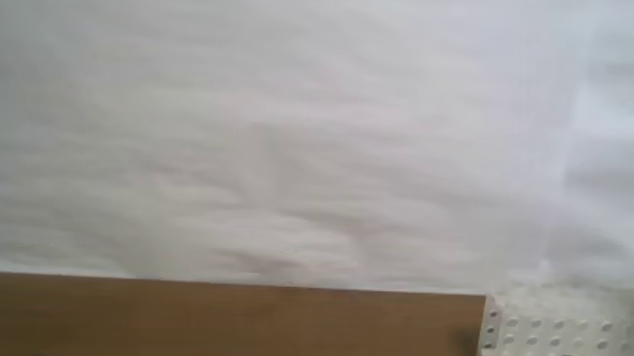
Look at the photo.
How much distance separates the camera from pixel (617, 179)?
The camera is separated from pixel (617, 179) by 63.1 cm.

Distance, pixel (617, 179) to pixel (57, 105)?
Straight-line distance, pixel (617, 179) to pixel (57, 105): 69.9 cm.

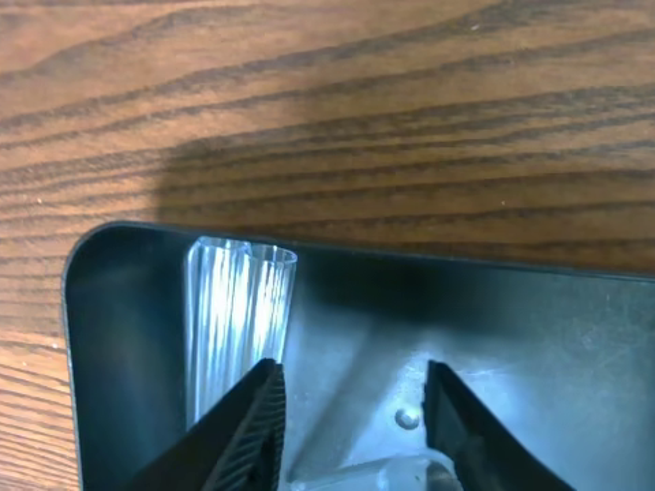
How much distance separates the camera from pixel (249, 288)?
The camera is separated from pixel (249, 288) by 15.5 cm.

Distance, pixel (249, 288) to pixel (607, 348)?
Straight-line distance, pixel (249, 288) to pixel (607, 348): 11.5 cm.

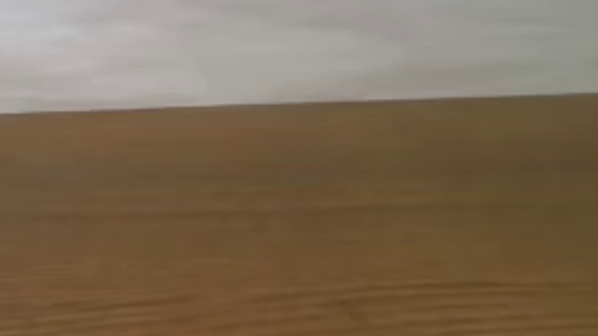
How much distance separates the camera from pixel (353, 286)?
The camera is separated from pixel (353, 286) by 43.3 cm.

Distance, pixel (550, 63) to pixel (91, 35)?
Straight-line distance, pixel (550, 63) to pixel (91, 35): 38.3 cm.

